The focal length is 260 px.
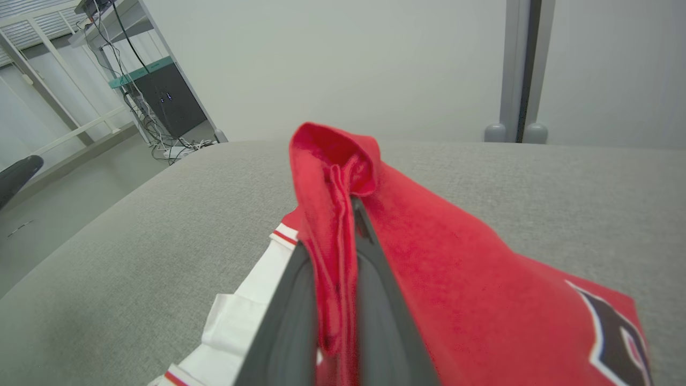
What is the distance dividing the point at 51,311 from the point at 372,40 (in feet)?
2.159

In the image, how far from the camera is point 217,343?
16.8cm

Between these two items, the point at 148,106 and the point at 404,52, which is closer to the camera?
the point at 404,52

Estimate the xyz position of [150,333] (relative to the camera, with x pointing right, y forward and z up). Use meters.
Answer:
(-0.156, 0.208, -0.118)

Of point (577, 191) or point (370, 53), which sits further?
point (370, 53)

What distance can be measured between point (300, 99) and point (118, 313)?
0.656m

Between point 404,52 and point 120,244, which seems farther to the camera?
point 404,52

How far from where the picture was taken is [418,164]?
0.300 metres

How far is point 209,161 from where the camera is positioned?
49.3 cm

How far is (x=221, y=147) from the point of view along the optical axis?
1.815 feet

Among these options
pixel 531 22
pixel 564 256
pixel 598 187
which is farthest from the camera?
pixel 531 22

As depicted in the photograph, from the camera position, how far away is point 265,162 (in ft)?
1.364

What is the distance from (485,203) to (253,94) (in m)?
0.818

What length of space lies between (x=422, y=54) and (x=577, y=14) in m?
0.248

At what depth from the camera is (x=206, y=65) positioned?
87.3 centimetres

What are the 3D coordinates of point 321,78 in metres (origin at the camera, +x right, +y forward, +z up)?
(-0.051, 0.682, 0.287)

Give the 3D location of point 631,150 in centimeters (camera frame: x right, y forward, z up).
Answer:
(28.6, 24.5, 3.7)

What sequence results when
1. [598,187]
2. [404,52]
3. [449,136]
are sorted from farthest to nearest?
[449,136] → [404,52] → [598,187]

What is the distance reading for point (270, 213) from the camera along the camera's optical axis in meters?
0.288

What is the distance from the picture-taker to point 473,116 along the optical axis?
1.826 feet

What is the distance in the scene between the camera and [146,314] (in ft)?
0.736

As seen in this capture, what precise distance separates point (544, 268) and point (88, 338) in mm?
370

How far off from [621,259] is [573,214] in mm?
44
